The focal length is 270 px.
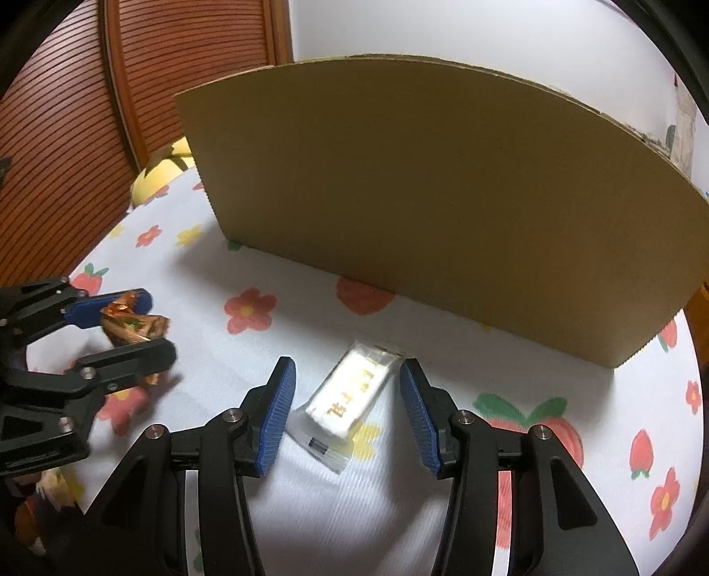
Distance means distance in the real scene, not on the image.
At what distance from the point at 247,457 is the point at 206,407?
0.077 metres

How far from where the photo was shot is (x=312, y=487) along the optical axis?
0.316 ft

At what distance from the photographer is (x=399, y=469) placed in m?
0.100

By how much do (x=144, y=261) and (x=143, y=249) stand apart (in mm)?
22

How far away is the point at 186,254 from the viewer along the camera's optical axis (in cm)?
20.1

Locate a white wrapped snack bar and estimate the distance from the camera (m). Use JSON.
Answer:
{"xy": [350, 395], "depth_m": 0.115}

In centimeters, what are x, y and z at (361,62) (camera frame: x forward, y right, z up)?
(6.9, 0.5, 8.0)

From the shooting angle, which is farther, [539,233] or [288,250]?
[288,250]

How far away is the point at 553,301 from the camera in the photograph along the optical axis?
109 mm

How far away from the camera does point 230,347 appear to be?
144 mm

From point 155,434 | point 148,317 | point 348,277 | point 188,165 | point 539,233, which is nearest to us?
point 155,434

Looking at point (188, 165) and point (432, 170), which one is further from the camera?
point (188, 165)

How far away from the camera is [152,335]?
11.4 centimetres

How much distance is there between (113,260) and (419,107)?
1.008ft

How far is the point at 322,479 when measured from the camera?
9.9cm

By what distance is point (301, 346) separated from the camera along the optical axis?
0.143 m

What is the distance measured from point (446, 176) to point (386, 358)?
8.6cm

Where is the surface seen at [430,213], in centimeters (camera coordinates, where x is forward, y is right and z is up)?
(11.0, 3.6, 3.5)
